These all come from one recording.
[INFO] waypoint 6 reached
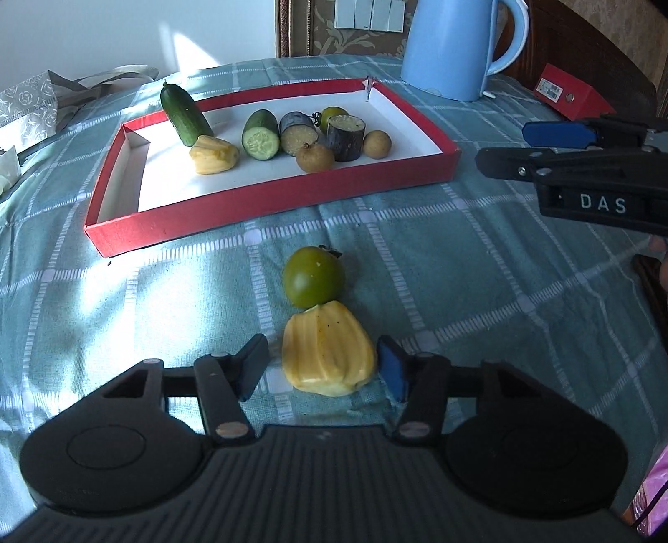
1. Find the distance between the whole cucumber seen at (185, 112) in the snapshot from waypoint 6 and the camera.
25.5 cm
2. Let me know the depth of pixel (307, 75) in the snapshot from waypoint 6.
43.6 cm
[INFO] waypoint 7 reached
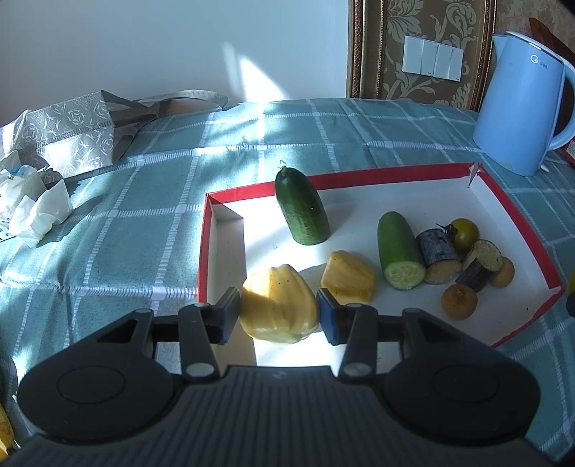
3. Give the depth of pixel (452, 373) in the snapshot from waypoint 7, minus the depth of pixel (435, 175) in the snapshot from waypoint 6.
-20.4 cm
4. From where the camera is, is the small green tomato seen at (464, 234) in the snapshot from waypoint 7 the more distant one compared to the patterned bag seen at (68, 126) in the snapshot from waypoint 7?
no
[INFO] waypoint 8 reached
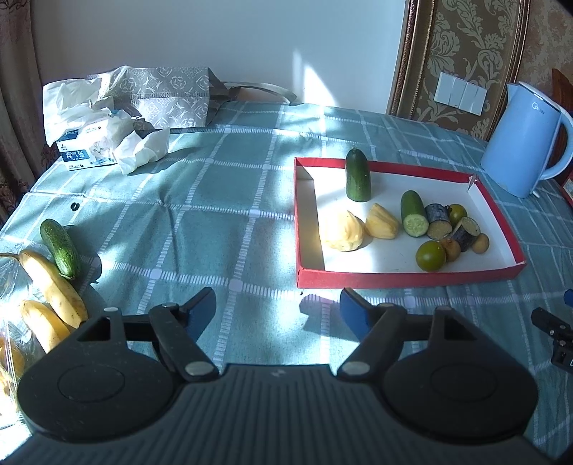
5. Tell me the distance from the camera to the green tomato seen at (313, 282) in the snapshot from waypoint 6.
16.7 cm
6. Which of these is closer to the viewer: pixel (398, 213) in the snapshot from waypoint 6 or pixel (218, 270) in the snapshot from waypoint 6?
pixel (218, 270) in the snapshot from waypoint 6
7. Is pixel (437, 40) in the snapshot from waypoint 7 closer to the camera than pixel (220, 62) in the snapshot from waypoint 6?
yes
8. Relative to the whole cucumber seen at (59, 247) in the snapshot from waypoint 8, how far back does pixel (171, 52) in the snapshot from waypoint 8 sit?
38.2 cm
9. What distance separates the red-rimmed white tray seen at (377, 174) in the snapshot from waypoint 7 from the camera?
25.3 cm
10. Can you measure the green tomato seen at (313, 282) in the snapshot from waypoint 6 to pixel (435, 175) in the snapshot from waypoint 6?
16.2 cm
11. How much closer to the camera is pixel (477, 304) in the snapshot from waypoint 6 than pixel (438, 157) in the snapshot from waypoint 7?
13.5 cm
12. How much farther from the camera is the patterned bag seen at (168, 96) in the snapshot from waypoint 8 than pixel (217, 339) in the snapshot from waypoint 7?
34.2 cm
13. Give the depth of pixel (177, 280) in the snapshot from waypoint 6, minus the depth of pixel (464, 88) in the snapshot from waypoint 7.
-30.7 cm
